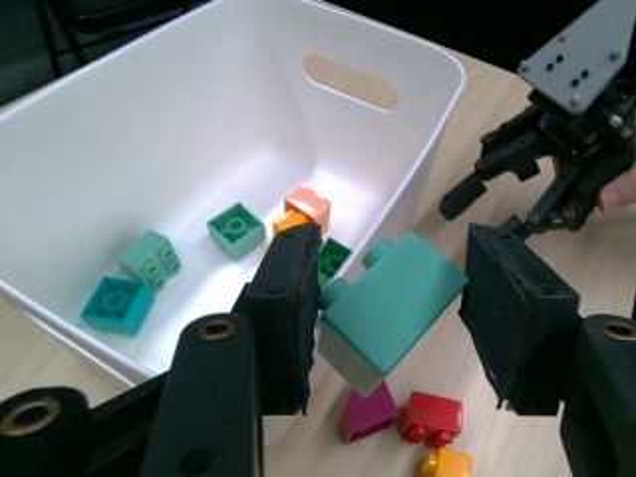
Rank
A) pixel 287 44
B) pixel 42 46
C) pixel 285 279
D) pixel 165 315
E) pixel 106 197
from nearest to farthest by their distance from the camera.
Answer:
pixel 285 279 → pixel 106 197 → pixel 165 315 → pixel 287 44 → pixel 42 46

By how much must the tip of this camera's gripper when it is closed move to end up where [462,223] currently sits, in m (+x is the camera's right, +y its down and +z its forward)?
(0.112, -0.021, 0.272)

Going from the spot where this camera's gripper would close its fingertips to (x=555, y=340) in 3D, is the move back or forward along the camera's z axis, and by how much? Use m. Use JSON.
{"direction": "back", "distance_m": 0.043}

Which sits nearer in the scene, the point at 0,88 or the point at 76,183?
the point at 76,183

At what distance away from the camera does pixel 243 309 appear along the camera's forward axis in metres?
0.075

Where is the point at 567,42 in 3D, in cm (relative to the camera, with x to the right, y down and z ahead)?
(15.2, -11.9, 24.7)

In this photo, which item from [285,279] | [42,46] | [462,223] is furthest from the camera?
[42,46]

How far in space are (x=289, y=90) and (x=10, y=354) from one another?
0.276 m

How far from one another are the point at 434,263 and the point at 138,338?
26.6cm

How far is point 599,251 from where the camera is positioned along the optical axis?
36.7 centimetres

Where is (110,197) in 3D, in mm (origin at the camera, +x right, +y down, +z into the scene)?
(-134, -26, 293)

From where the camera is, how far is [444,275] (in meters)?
0.087

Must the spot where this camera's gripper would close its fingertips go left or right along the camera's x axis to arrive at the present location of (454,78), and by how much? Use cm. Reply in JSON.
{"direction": "right", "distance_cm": 6.9}

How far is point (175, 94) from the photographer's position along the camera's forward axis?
306mm

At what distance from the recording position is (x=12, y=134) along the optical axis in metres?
0.223

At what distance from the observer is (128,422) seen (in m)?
0.066

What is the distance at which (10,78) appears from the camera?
1525 millimetres

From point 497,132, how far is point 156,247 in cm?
26.6

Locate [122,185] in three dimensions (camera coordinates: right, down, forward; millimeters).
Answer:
(-128, -35, 298)

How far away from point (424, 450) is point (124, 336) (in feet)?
0.690

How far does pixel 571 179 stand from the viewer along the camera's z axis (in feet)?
0.902

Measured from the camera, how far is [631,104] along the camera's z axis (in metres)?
0.231

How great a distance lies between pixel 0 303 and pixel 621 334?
37.5 cm

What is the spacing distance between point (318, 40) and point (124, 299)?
0.751 feet

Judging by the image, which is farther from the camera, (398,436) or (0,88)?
(0,88)

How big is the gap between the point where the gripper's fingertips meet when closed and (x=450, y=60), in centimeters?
21.2
